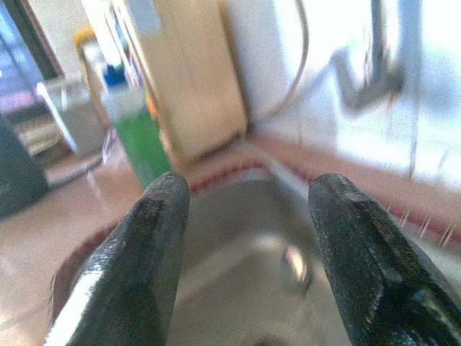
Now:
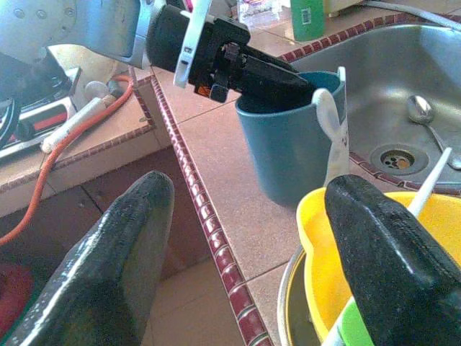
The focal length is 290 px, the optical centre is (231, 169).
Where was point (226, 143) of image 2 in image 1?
out of view
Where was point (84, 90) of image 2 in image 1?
out of view
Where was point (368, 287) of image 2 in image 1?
on the gripper
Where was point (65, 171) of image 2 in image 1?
out of view
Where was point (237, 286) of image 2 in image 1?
out of view
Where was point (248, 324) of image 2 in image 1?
out of view
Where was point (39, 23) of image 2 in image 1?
out of view
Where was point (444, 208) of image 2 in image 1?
out of view
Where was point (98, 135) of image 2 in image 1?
out of view
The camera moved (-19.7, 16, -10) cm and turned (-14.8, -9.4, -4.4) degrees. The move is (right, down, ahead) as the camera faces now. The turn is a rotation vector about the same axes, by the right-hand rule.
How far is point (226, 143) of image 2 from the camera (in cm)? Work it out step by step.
Same point in image 1: out of view, so can't triangulate
Depth ≈ 37.0 cm
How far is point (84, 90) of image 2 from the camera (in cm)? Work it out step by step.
Same point in image 1: out of view, so can't triangulate
Depth ≈ 86.1 cm
